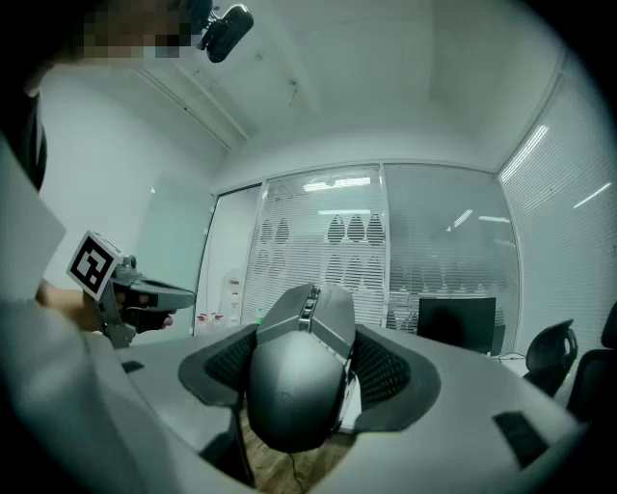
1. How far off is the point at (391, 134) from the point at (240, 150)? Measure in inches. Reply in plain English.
About 82.0 inches.
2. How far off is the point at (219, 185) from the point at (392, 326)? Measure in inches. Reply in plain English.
About 101.9 inches.
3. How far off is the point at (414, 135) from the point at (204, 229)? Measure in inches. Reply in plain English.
About 105.4 inches.
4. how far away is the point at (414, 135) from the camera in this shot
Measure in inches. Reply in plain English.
42.0 inches or so.
